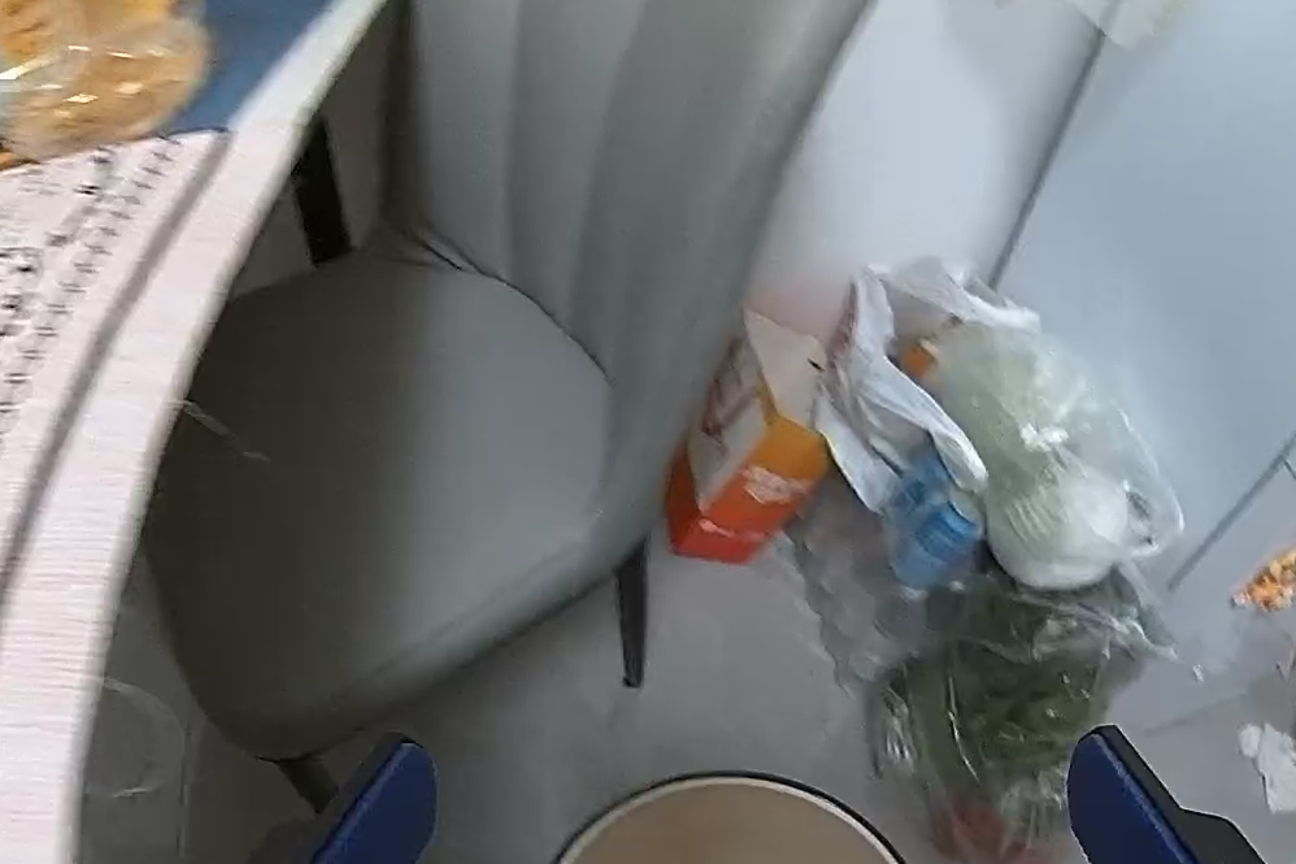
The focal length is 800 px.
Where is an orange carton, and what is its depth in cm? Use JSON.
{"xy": [751, 460], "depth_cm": 93.8}
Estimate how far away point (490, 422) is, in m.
0.59
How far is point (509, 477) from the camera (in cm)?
56.0
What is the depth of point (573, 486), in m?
0.57
